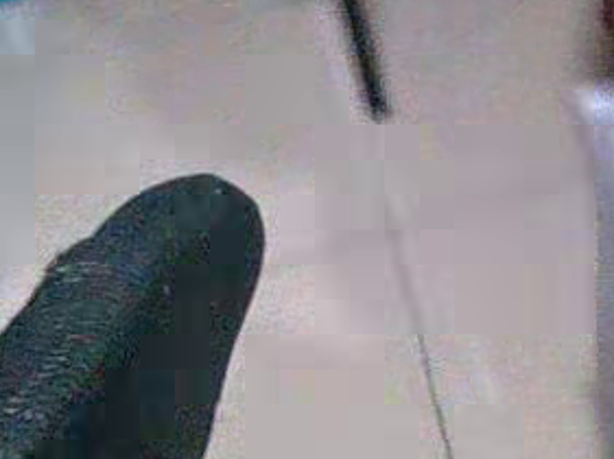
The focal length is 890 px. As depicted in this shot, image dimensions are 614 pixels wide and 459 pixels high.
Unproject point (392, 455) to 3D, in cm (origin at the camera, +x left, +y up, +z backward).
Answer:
(-7.7, -20.0, -80.5)

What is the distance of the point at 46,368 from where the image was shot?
6.8 centimetres

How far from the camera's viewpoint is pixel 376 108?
115.2 cm

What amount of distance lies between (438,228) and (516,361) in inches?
7.94

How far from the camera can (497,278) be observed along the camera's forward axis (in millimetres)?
900

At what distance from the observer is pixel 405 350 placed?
877 mm

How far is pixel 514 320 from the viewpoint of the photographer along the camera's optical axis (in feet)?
2.822

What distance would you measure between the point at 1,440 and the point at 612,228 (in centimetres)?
36.7

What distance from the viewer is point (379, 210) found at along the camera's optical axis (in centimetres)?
102.5

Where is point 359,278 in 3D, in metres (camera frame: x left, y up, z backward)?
(-0.058, -0.052, -0.962)

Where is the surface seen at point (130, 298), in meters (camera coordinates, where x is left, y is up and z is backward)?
(0.014, -0.005, -0.074)

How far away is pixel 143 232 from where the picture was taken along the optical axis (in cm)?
8.3

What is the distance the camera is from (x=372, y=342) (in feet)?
2.948

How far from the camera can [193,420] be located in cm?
8.3
